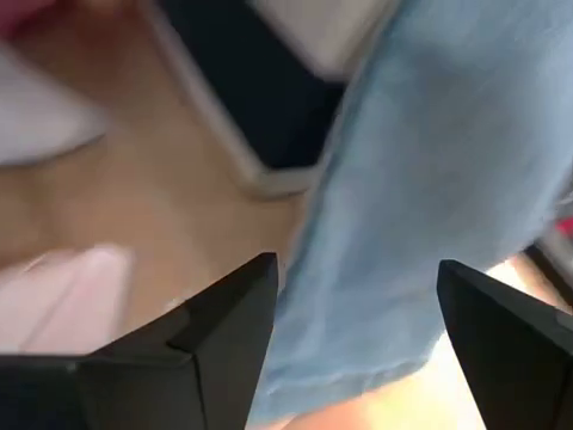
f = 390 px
Input: left or right of the jaws: the cloth near (507,77)
A: right B: left
Output: A: right
Input: How far is the cloth near (507,77) beyond where the jaws currently end, along the gripper axis?
A: 0.02 meters B: 0.06 meters C: 0.04 meters D: 0.11 meters
Output: C: 0.04 meters
